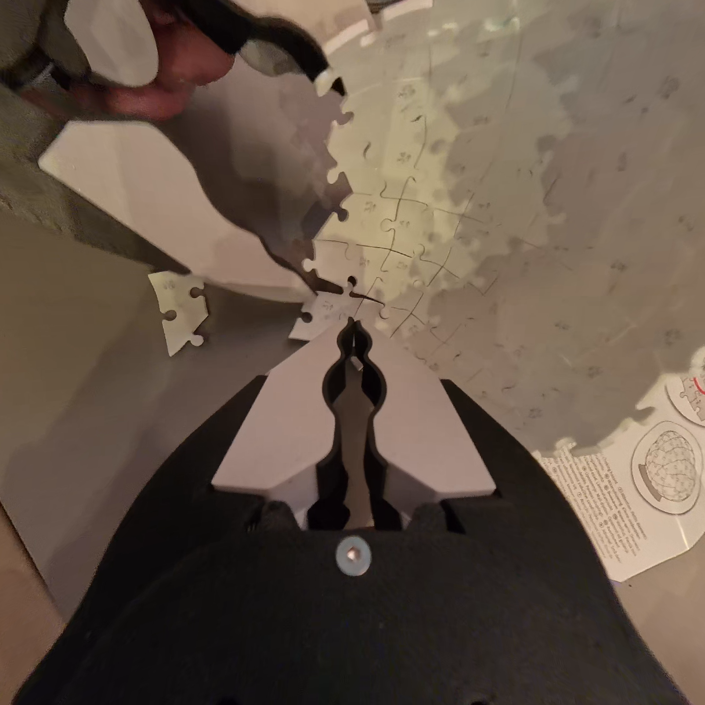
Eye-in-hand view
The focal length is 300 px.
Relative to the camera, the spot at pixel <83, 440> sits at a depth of 13.7 cm.
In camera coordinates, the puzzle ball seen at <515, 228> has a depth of 11.0 cm.
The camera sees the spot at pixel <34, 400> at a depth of 13.5 cm.
